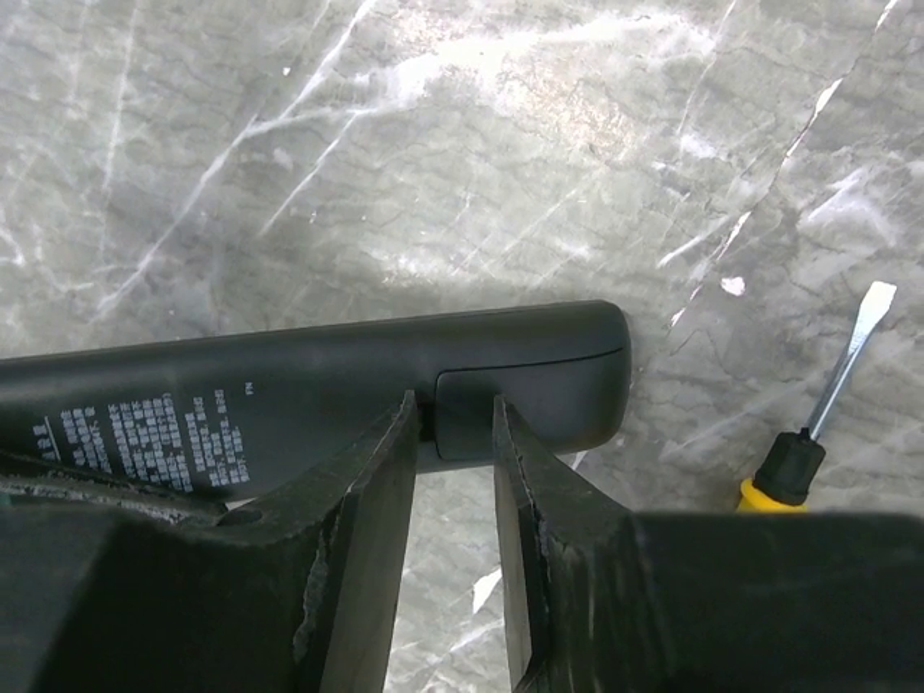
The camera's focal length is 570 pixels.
Prompt: Looking at the gripper, is the battery cover at column 542, row 390 off to its left or its right? Reply in plain English.
Response: Should be right.

Prompt: By how much, and which way, is the yellow-handled screwdriver at column 809, row 448 off to the side of the gripper? Reply in plain English.
Response: 102 mm right.

Prompt: In a straight line, how far is the remote control at column 289, row 390 from the fingertips? Reply in plain English.
Response: The fingertips are 42 mm from the remote control at column 289, row 390.

Prompt: what depth is the battery cover at column 542, row 390 at
Reply in plain English.
Response: Its depth is about 157 mm.

